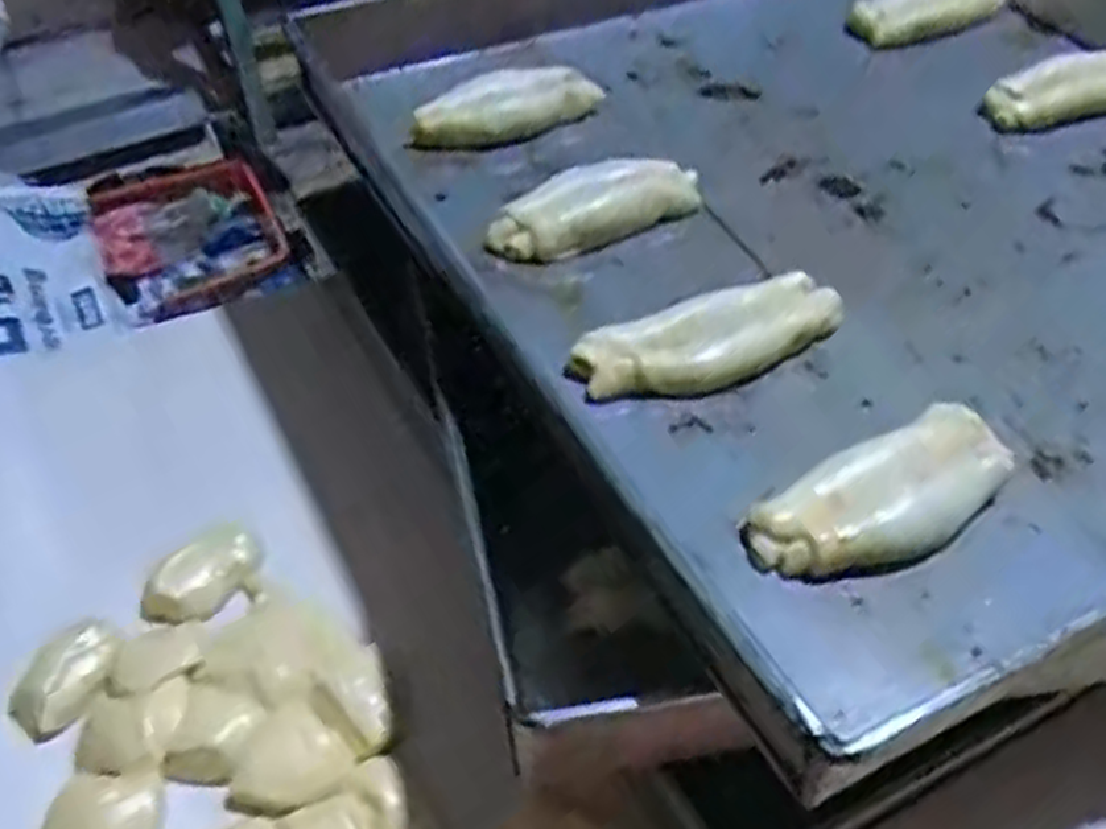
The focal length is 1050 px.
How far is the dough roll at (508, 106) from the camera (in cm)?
56.2
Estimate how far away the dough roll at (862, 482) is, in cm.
38.6
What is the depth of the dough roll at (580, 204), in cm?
50.1
